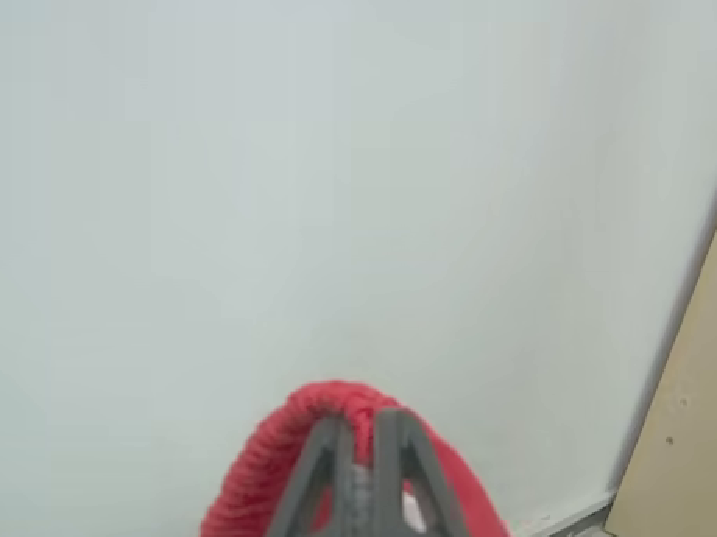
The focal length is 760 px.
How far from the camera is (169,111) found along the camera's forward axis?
0.52m

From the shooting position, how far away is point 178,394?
0.58 metres

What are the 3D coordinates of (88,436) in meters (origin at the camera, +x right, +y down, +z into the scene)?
(-0.197, 0.122, 0.538)

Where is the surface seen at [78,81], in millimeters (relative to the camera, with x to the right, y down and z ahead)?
(-167, -110, 477)

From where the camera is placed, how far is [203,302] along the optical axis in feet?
1.87

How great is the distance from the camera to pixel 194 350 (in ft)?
1.89

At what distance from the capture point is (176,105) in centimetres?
52.0

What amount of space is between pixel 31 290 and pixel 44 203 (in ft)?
0.18

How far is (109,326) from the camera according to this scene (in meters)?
0.53

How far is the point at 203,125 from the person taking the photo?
0.54 m

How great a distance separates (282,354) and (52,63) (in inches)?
11.09

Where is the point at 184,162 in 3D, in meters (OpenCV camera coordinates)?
(-0.117, -0.070, 0.534)

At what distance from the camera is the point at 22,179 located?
469 mm

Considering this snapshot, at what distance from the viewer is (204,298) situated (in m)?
0.57
